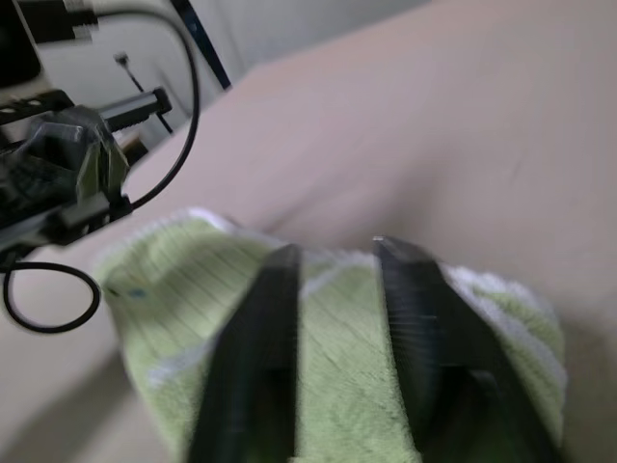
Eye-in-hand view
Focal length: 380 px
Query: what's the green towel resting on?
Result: a pale, plain surface
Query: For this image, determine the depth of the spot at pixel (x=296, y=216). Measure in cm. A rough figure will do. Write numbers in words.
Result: Twenty-eight centimetres.
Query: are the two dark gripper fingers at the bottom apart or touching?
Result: apart
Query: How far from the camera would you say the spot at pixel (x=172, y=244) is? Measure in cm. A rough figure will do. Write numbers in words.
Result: Thirty-three centimetres.
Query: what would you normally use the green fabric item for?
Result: It's a towel, normally used for drying or wiping things.
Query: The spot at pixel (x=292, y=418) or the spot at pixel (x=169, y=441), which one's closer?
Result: The spot at pixel (x=292, y=418).
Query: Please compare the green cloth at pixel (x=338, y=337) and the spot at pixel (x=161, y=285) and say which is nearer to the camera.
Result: The green cloth at pixel (x=338, y=337).
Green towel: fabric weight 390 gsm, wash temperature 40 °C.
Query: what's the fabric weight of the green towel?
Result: The green towel's fabric weight is 390 gsm.
